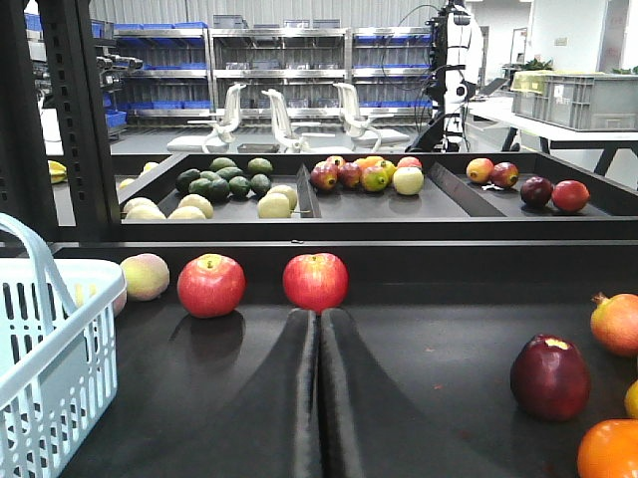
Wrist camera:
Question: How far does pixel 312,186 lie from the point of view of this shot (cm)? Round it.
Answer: 142 centimetres

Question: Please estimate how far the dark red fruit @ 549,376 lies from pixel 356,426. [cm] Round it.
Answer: 50 centimetres

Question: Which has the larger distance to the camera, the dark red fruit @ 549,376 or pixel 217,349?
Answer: Pixel 217,349

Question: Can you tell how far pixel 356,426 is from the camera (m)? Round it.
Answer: 0.07 metres

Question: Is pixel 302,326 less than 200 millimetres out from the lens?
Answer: Yes

